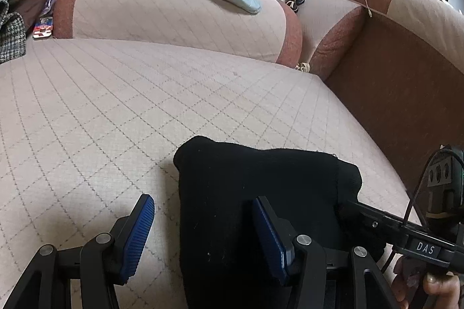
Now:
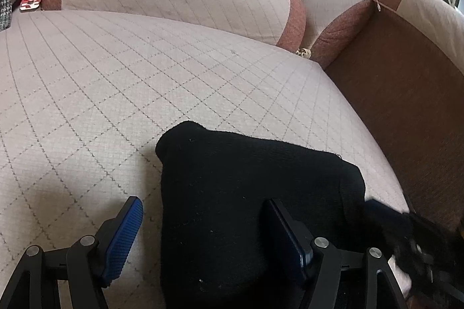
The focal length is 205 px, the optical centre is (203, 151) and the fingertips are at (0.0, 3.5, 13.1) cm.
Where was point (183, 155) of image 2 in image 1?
[193, 164]
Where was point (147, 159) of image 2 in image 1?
[165, 171]
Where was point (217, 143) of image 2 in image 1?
[221, 151]
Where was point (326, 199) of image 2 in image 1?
[322, 197]
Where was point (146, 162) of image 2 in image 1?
[164, 173]
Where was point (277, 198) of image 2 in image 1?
[264, 196]
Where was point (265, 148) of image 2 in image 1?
[264, 153]
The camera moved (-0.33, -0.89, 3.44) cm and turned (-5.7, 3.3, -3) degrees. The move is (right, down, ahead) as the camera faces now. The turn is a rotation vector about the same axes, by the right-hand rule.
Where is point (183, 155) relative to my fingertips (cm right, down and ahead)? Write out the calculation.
Same point in image 1: (193, 164)
Lens distortion: small
Corrected for the turn = (193, 164) rotated by (5.7, -3.3, 3) degrees = (181, 143)
Disparity in y = 143 - 155 = -12 px
Pixels from centre = 143 - 151 = -8 px
Depth = (focal length · move down - pixels from centre · move ahead) / disparity = (205 · (-0.89) - (-8) · 3.44) / (-12) = (-182.45 - (-27.52)) / (-12) = -154.93 / (-12) = 12.9 cm
Right of the camera = (x - centre x) · depth / focal length = (183 - 203) · 12.9 / 205 = -1.3 cm
Down from the camera = (y - centre y) · depth / focal length = (155 - 151) · 12.9 / 205 = 0.3 cm
From the fingertips = (right, down, depth) - fingertips = (-1.3, 0.3, 12.9) - (0.0, 3.5, 13.1) = (-1.3, -3.2, -0.2) cm
Would closing now pinch that exact spot? no
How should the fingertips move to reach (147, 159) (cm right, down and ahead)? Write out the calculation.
Same point in image 1: (165, 171)
Lens distortion: small
Corrected for the turn = (165, 171) rotated by (5.7, -3.3, 3) degrees = (152, 148)
Disparity in y = 148 - 159 = -11 px
Pixels from centre = 148 - 151 = -3 px
Depth = (focal length · move down - pixels from centre · move ahead) / disparity = (205 · (-0.89) - (-3) · 3.44) / (-11) = (-182.45 - (-10.32)) / (-11) = -172.13 / (-11) = 15.6 cm
Right of the camera = (x - centre x) · depth / focal length = (147 - 203) · 15.6 / 205 = -4.3 cm
Down from the camera = (y - centre y) · depth / focal length = (159 - 151) · 15.6 / 205 = 0.6 cm
From the fingertips = (right, down, depth) - fingertips = (-4.3, 0.6, 15.6) - (0.0, 3.5, 13.1) = (-4.3, -2.9, 2.5) cm
Would closing now pinch that exact spot? no
